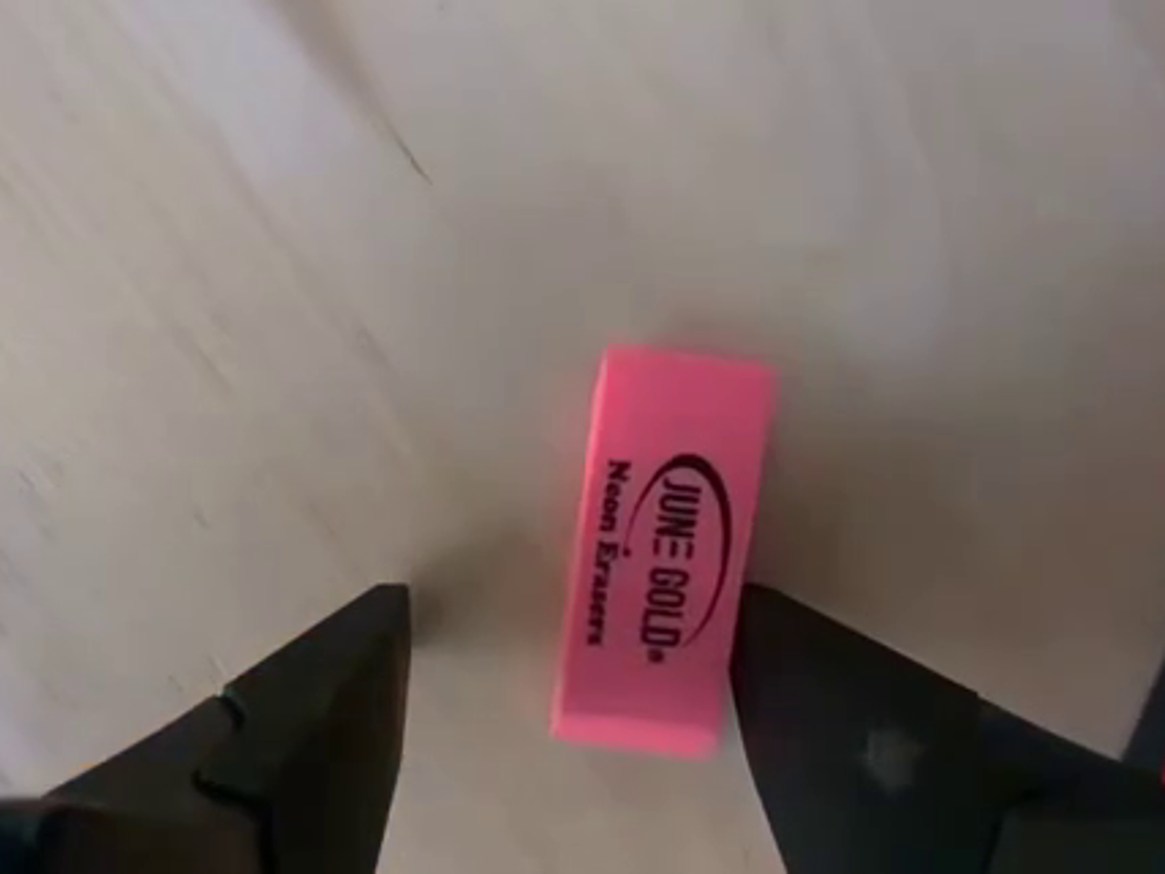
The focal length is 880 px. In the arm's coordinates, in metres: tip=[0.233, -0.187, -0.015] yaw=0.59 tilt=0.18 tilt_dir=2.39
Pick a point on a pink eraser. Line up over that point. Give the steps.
Pink eraser: pixel (662, 554)
Spot straight below the gripper: (585, 629)
Error right in the image ≈ 0.008 m
Error up in the image ≈ 0.012 m
Image right, in the arm's axes = (cos(yaw), sin(yaw)) = (cos(0.59), sin(0.59)) = (0.831, 0.556)
Image up, in the arm's axes = (-sin(yaw), cos(yaw)) = (-0.556, 0.831)
Move = error right * image right + error up * image up = 0.008 * (0.831, 0.556) + 0.012 * (-0.556, 0.831) = (0.000, 0.014) m
Goal = tip + move = (0.233, -0.187) + (0.000, 0.014) = (0.233, -0.173) m
Distance to move = sqrt(0.000^2 + 0.014^2) = 0.014 m
Lined up before the move (within 0.02 m)? 0.014 < 0.02, so yes
